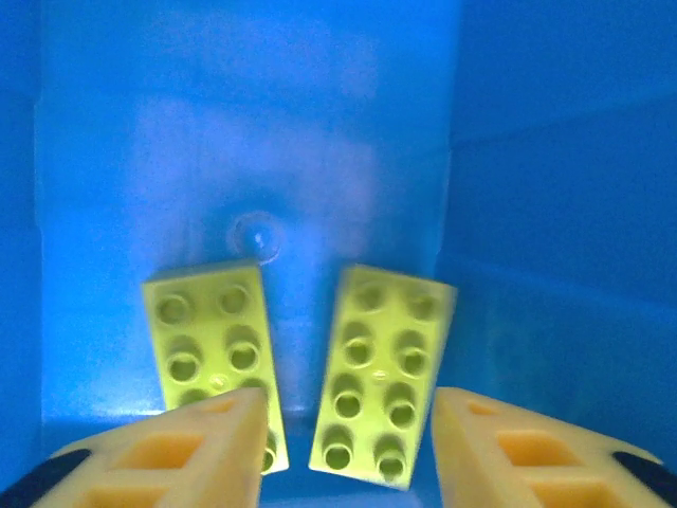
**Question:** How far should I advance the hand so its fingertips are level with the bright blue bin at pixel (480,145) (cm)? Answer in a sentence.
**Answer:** Ignoring sideways offset, the bright blue bin at pixel (480,145) is ahead of the fingertips along the gripper's axis by 5.7 centimeters.

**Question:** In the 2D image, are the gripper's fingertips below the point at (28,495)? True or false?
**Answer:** False.

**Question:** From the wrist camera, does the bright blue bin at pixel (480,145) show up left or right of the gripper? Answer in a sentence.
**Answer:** In the photo, the bright blue bin at pixel (480,145) is found to the right of the gripper.

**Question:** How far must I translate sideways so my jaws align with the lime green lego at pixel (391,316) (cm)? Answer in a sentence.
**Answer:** Measured left/right from the fingertips, the lime green lego at pixel (391,316) sits 1.3 centimeters right.

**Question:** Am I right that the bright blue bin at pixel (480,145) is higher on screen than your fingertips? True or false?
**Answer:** True.

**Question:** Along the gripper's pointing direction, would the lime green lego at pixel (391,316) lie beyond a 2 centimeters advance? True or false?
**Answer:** True

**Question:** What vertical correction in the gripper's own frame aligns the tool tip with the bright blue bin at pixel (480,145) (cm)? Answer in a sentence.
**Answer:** In gripper coordinates, the vertical correction needed to align with the bright blue bin at pixel (480,145) is 4.8 centimeters up.

